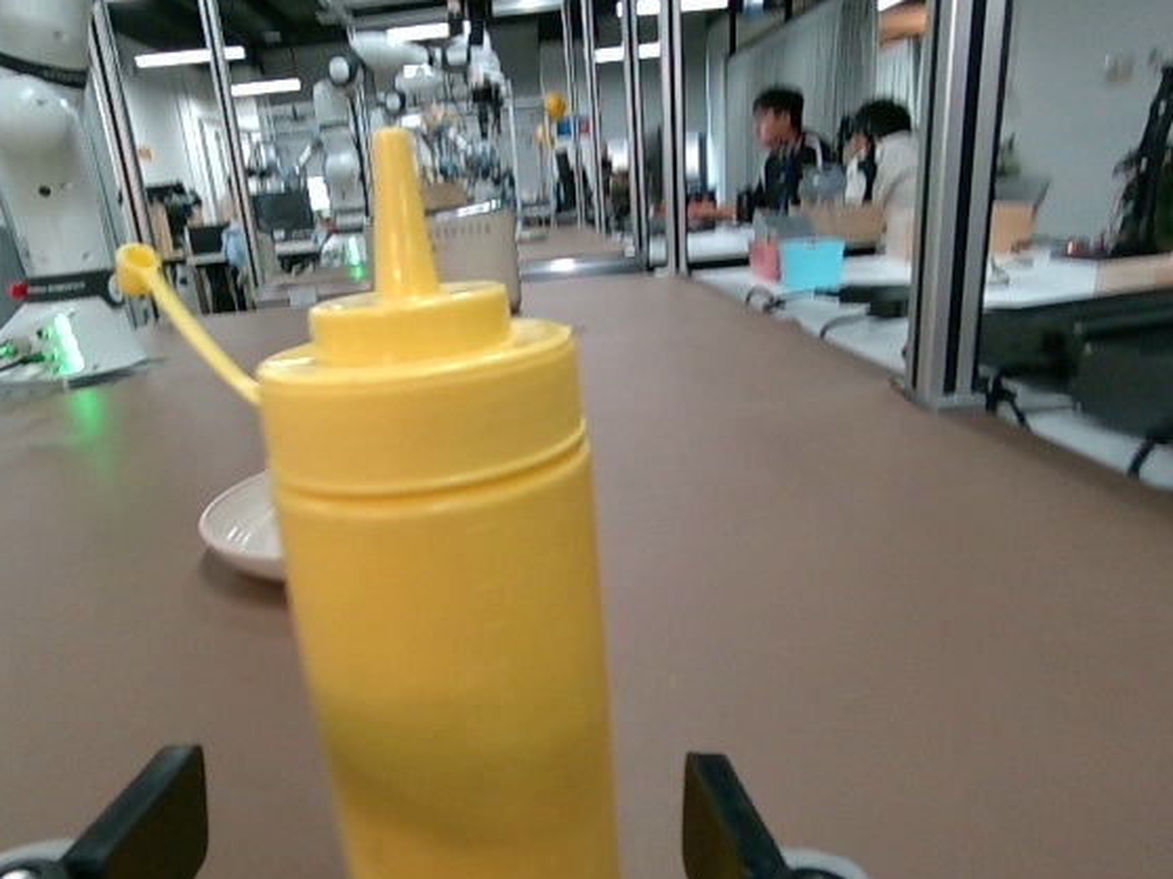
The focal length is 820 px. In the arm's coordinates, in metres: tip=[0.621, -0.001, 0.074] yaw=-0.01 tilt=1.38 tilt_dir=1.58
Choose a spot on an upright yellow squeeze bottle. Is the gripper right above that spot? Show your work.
Upright yellow squeeze bottle: pixel (448, 661)
Going straight down, the gripper lands at: (451, 768)
Gap right in the picture ≈ 0.004 m
Gap up in the picture ≈ -0.014 m, after correcting for the viewing angle (in raw pixels, the point is above the landing spot)
Picture right, in the arm's axes = (cos(yaw), sin(yaw)) = (cos(-0.01), sin(-0.01)) = (1.000, -0.010)
Picture up, in the arm's axes = (-sin(yaw), cos(yaw)) = (0.010, 1.000)
Move = gap right × picture right + gap up × picture up = 0.004 × (1.000, -0.010) + (-0.014) × (0.010, 1.000) = (0.004, -0.014) m
New position = tip + move = (0.621, -0.001) + (0.004, -0.014) = (0.625, -0.015) m
Length of the move = √(0.004² + (-0.014)²) = 0.015 m
Lined up (within 0.02 m)? 0.015 < 0.02, so yes
